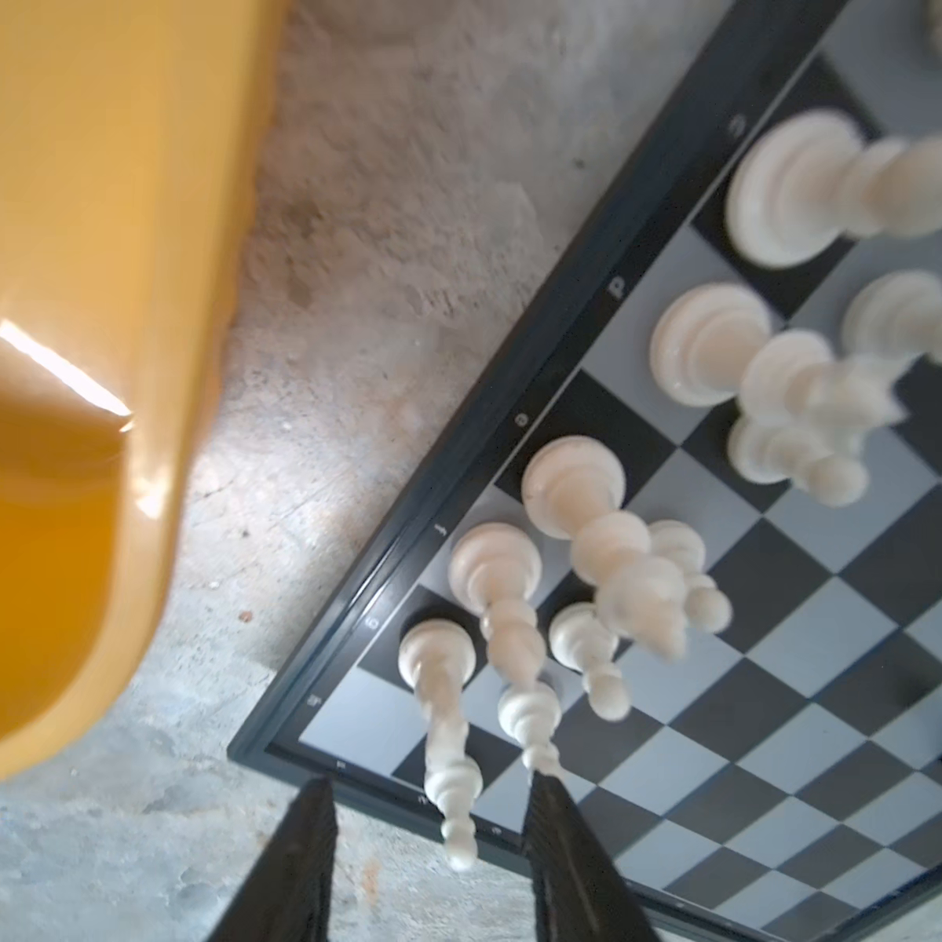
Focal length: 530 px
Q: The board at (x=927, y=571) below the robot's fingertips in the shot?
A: no
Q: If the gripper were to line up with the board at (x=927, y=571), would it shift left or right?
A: right
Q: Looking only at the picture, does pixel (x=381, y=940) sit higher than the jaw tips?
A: no
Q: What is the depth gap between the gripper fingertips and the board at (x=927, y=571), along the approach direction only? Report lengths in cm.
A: 4.4 cm
